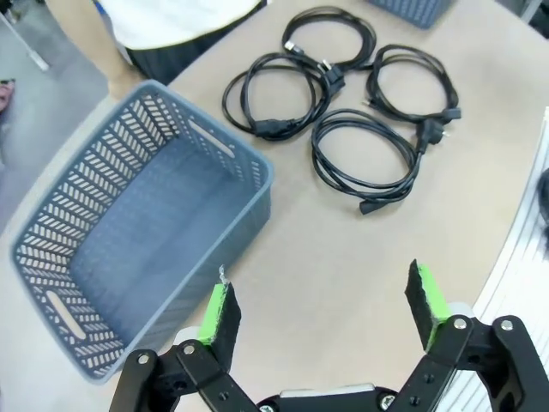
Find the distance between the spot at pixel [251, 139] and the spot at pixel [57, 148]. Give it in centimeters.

around 174.8 cm

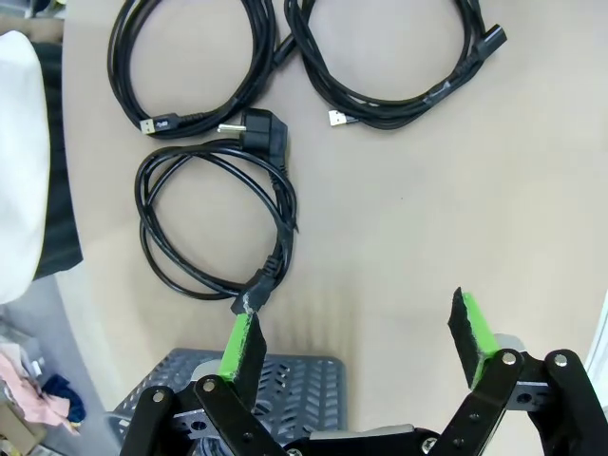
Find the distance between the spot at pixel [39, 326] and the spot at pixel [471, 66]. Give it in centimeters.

around 236.6 cm

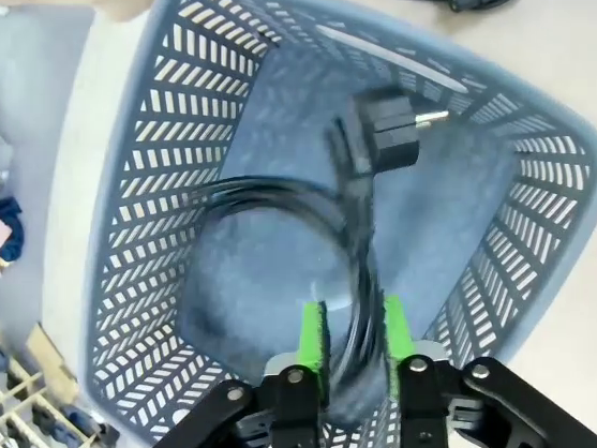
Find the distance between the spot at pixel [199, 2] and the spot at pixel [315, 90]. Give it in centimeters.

around 11.5 cm

